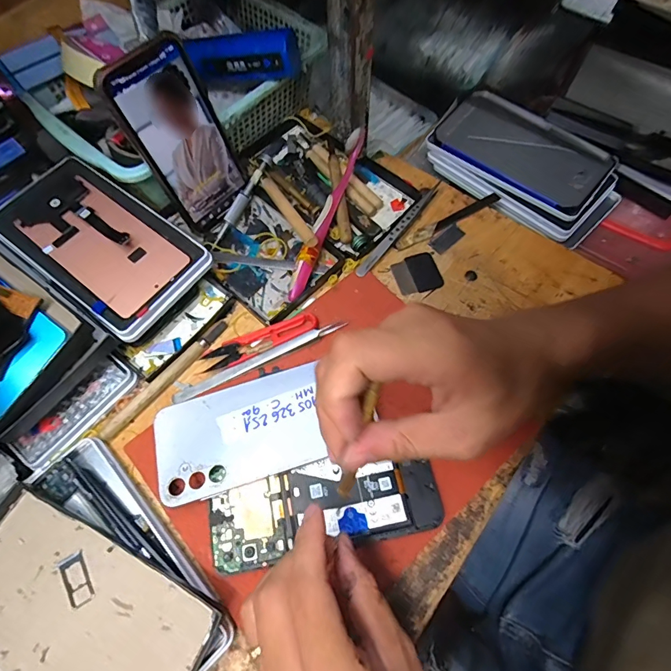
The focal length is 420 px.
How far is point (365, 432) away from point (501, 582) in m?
0.358

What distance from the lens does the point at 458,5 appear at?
65.0 centimetres

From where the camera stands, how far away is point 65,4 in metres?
0.390

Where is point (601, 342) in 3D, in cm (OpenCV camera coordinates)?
(15.1, 0.4, 23.6)

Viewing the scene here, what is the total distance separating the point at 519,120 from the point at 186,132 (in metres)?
0.354

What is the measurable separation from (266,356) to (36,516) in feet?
0.637

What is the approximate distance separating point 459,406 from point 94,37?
0.497 metres

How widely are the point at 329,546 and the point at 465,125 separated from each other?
1.477 ft

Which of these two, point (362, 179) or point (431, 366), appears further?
point (362, 179)

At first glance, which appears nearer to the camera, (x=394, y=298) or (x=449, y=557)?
(x=449, y=557)

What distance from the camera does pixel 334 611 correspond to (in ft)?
0.640

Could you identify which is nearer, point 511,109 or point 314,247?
point 314,247

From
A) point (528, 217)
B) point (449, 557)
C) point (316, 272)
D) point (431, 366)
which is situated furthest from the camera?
point (528, 217)

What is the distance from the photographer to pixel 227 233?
1.333 ft

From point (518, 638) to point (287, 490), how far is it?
28.1 cm

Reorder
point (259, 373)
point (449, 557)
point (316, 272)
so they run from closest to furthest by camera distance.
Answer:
point (449, 557), point (259, 373), point (316, 272)

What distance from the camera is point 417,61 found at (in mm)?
648

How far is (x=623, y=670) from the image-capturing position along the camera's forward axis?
26.9 centimetres

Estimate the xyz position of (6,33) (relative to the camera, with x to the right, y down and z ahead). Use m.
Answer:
(-0.295, -0.270, 0.374)

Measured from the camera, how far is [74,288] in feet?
1.100

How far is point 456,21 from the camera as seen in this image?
671 mm

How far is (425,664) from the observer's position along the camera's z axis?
0.348m

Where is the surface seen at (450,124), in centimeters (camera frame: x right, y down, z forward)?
(13.1, -23.9, 47.3)
